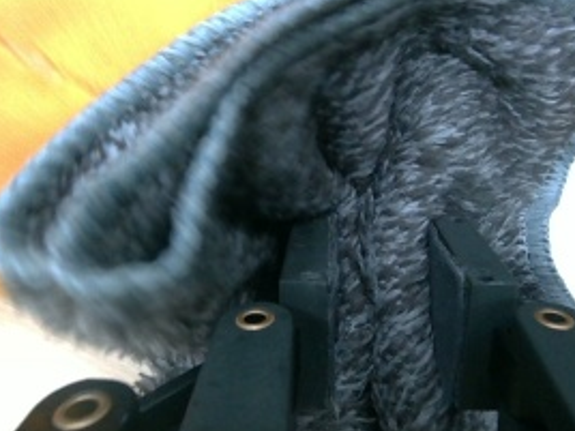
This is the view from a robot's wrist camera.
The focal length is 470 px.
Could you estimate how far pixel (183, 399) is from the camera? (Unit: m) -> 0.067
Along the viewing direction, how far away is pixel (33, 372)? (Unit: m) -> 0.155
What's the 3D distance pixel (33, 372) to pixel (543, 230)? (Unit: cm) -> 15.8
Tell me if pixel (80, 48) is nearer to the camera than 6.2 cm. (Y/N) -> N
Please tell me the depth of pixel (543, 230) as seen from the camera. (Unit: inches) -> 4.5
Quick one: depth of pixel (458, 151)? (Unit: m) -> 0.102
